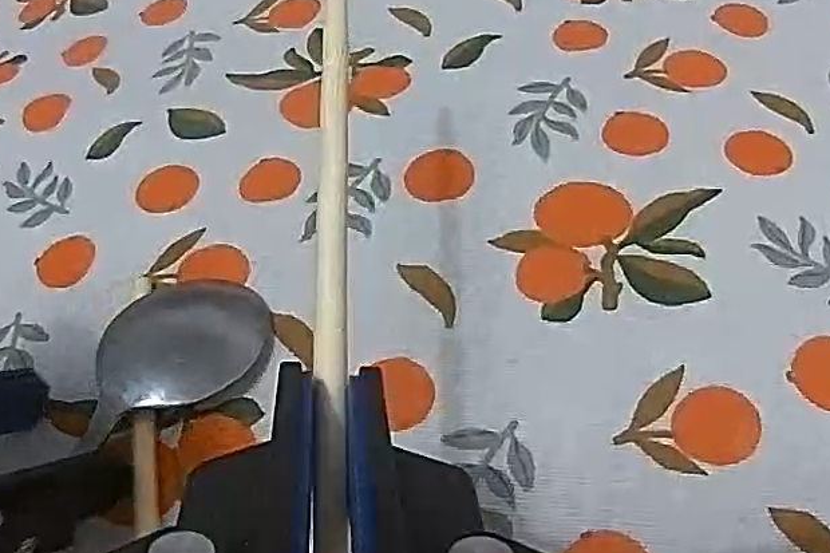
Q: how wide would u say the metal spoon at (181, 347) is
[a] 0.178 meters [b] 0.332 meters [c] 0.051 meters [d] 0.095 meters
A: [c] 0.051 meters
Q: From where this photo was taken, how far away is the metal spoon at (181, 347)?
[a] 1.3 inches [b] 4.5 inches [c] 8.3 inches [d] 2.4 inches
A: [c] 8.3 inches
